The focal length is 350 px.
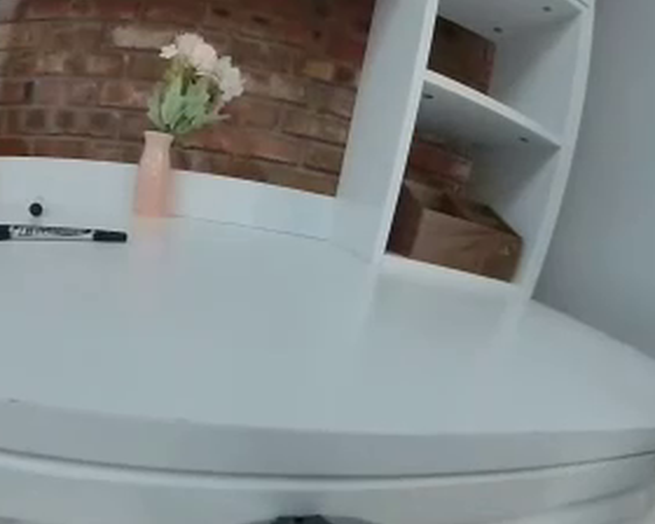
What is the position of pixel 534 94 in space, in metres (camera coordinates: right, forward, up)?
(0.362, 0.585, 0.306)

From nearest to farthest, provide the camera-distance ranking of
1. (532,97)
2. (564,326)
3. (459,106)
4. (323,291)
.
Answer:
(323,291) < (564,326) < (459,106) < (532,97)

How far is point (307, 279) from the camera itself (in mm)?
259

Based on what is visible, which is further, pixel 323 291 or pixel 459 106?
pixel 459 106

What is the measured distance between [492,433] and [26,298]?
19.6cm

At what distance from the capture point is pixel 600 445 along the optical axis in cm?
12.5

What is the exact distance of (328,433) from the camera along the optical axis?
0.314 ft

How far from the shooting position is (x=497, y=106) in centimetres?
47.3

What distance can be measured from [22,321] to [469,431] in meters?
0.17

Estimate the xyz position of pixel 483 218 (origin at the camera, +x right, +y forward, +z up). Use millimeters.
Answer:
(254, 576, 77)

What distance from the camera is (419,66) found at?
0.44 metres

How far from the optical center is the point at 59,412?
0.08 m

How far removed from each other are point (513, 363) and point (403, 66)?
43.5cm

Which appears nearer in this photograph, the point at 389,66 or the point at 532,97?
the point at 389,66

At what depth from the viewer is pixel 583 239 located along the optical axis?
31.26 inches

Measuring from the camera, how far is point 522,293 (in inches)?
21.55

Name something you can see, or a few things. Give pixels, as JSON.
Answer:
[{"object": "white flat-fronted desk drawer", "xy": [125, 501]}]

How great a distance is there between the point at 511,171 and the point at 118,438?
27.36 inches
